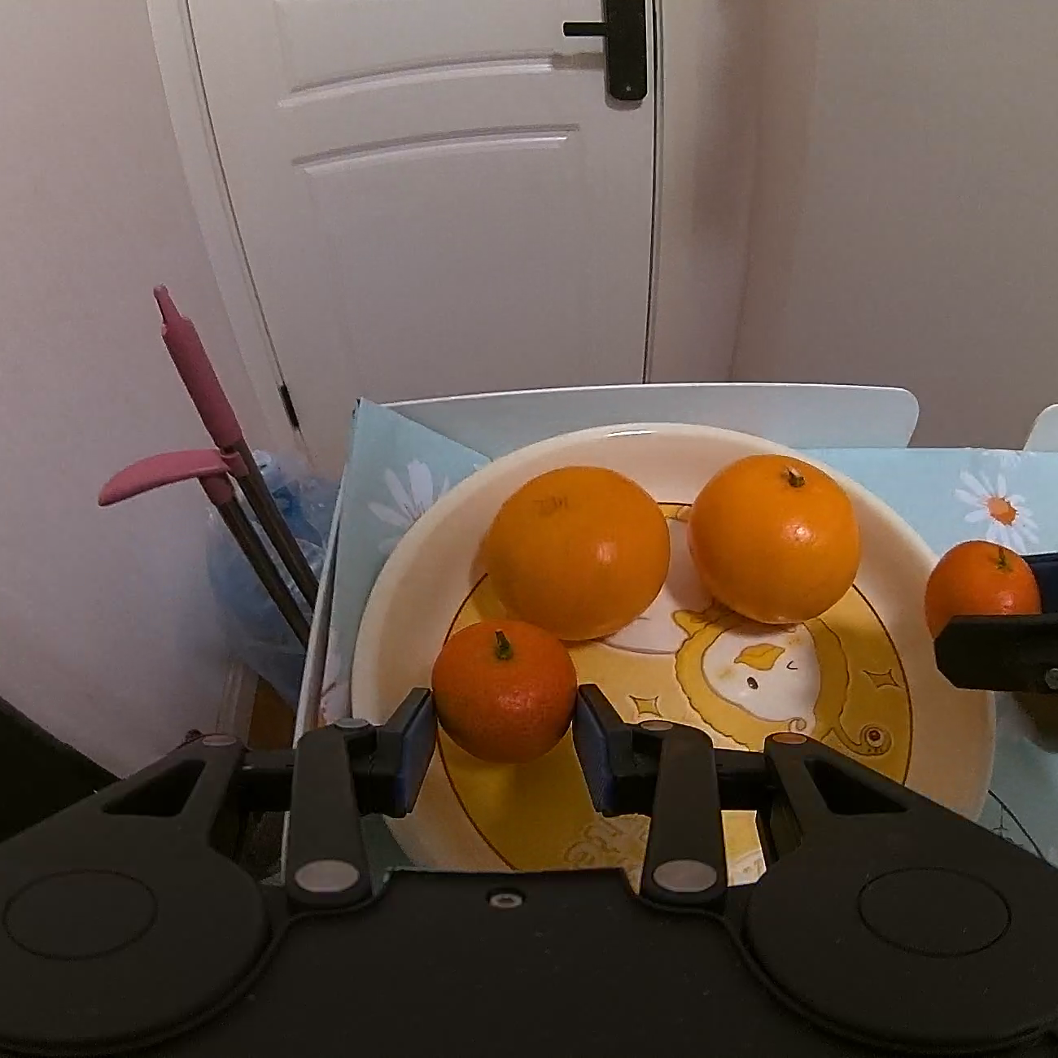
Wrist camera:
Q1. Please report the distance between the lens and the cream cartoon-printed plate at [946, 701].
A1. around 6.2 inches

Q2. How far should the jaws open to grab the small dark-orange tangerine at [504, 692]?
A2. around 1.4 inches

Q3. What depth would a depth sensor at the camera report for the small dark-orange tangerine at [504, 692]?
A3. around 5.5 inches

